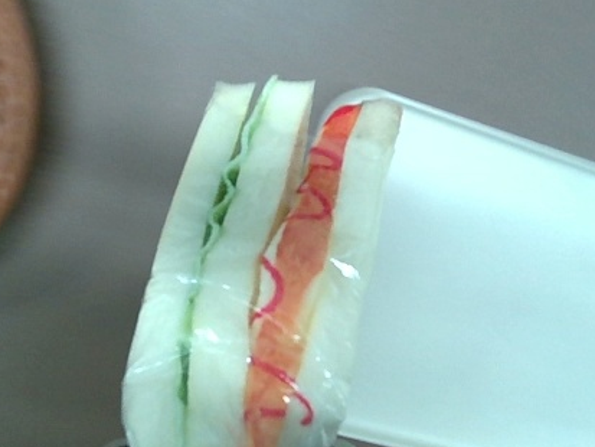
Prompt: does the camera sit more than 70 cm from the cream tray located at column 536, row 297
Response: No.

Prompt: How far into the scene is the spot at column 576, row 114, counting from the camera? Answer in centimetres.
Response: 40.8

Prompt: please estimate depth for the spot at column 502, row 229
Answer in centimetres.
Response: 42.6

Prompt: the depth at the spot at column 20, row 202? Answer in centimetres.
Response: 38.6

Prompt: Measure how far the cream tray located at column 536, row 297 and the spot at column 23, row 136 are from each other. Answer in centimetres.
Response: 38.6

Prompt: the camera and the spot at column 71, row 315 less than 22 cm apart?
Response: No.

